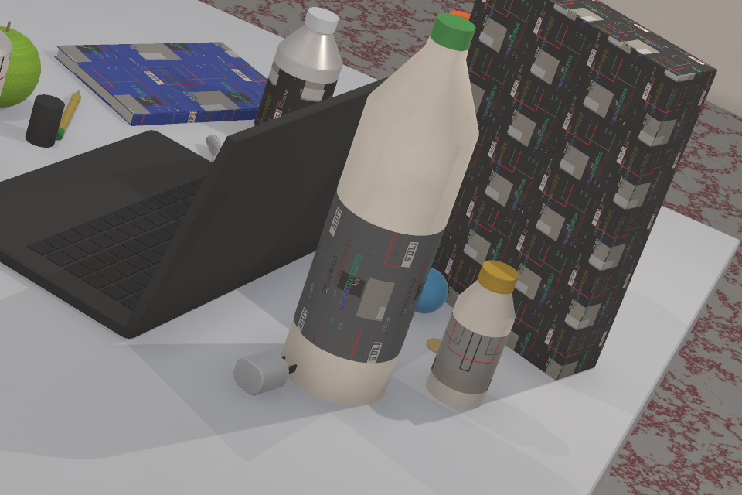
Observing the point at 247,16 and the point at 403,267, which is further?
the point at 247,16

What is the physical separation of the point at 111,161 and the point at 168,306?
0.26 m

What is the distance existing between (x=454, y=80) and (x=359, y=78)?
706mm

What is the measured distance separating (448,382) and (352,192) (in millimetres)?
197

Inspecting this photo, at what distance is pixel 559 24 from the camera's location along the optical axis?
1750 millimetres

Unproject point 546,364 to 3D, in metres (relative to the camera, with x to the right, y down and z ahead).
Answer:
(0.148, 0.099, 1.812)

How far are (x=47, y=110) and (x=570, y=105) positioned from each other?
0.46 meters

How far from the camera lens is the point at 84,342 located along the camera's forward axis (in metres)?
1.63

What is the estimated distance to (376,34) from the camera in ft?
16.18

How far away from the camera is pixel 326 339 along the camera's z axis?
1646 mm

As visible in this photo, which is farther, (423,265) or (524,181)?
(524,181)

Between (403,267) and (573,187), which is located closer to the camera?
(403,267)

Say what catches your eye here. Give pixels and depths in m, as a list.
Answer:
- bottle [386,223]: 1.596 m
- charger [262,372]: 1.626 m

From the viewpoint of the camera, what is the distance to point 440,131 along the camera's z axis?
1.57 m

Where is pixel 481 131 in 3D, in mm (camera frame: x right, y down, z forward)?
(93, -98, 1820)

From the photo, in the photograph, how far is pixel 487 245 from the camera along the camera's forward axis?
183.4 centimetres

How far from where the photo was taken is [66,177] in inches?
72.24

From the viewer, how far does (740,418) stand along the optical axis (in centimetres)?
380.7
